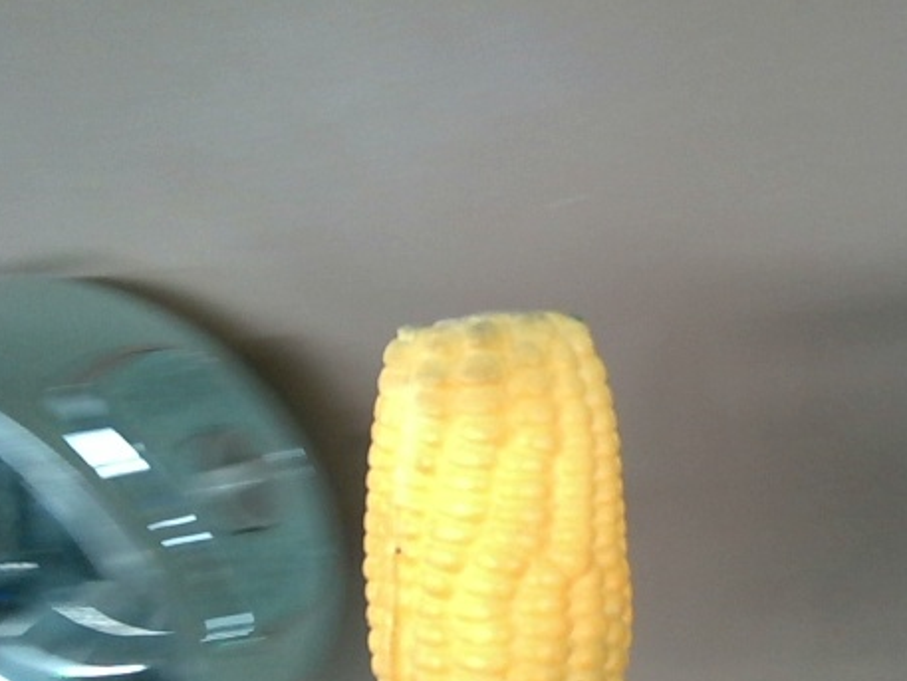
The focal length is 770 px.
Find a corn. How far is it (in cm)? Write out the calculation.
Position in the image: (495, 511)
Opposite edges: (368, 615), (630, 615)
Size in pixels = 630 - 368 = 262 px
True size ≈ 4.4 cm
Depth = focal length × true size / size in pixels = 770 × 4.4 / 262 = 12.9 cm
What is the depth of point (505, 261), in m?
0.331
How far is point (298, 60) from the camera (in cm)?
31.3
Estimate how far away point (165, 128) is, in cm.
32.7
